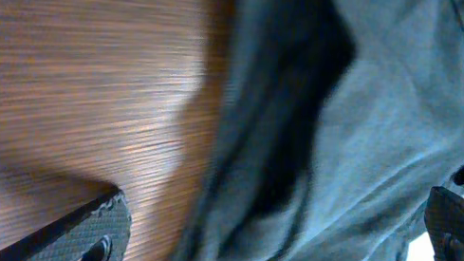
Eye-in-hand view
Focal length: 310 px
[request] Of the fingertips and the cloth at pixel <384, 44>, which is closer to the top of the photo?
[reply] The cloth at pixel <384, 44>.
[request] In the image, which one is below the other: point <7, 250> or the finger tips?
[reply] Point <7, 250>.
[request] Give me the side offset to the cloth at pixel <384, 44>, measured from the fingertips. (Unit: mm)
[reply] 42 mm right.
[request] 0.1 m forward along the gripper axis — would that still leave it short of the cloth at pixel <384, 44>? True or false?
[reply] false
